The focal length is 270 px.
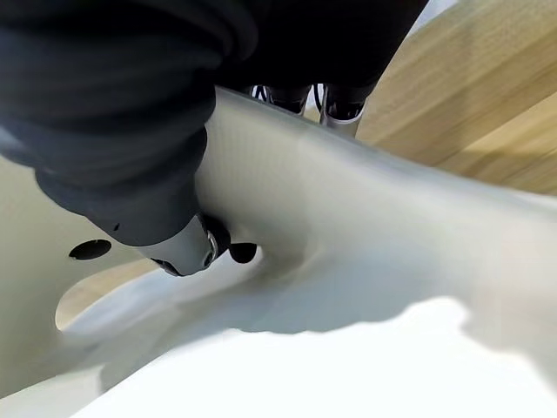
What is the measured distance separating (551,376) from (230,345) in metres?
0.10

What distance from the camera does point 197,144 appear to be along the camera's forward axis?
67 mm

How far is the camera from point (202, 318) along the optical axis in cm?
11.9

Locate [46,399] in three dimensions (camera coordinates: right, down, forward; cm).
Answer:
(-9.4, 7.6, 11.7)

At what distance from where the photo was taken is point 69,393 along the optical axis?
0.12m

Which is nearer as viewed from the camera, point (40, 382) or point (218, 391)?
point (218, 391)

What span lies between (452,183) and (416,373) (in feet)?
0.20

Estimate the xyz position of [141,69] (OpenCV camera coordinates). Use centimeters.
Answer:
(-2.0, -2.5, 4.6)

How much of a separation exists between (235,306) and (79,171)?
83 millimetres

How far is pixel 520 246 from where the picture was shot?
0.10 metres

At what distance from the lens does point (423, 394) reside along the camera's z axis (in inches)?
2.96

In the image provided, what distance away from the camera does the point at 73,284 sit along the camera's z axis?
0.397ft

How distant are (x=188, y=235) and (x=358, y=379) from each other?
0.220ft

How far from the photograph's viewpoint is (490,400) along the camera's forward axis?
7.2 centimetres

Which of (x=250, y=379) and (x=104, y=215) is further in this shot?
(x=250, y=379)

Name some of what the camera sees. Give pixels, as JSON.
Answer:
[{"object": "slipper", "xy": [365, 235]}]

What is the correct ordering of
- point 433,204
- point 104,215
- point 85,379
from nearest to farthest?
point 104,215 → point 433,204 → point 85,379

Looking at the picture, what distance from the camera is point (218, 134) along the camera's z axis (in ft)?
0.25
